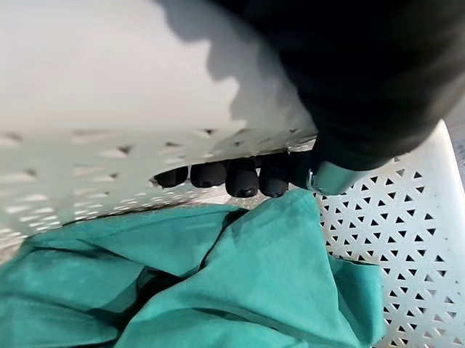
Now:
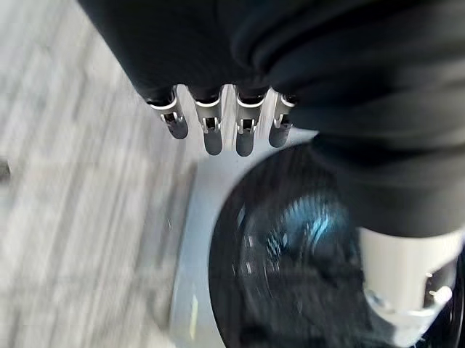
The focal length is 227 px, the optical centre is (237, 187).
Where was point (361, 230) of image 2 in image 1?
on the gripper
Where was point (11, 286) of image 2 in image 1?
out of view
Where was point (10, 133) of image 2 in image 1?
out of view
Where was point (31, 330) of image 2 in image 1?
out of view
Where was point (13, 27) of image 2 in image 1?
out of view
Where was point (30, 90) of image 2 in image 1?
out of view
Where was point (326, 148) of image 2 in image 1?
on the gripper
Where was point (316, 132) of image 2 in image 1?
on the gripper
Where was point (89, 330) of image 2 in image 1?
out of view
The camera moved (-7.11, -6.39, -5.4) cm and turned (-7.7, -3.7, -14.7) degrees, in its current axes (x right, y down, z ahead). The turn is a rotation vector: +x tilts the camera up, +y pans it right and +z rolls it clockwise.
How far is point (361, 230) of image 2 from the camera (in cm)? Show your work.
Same point in image 1: it moves with the camera, so can't triangulate
Depth ≈ 7.4 cm
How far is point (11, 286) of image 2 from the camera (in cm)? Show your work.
Same point in image 1: out of view, so can't triangulate
Depth ≈ 44.9 cm
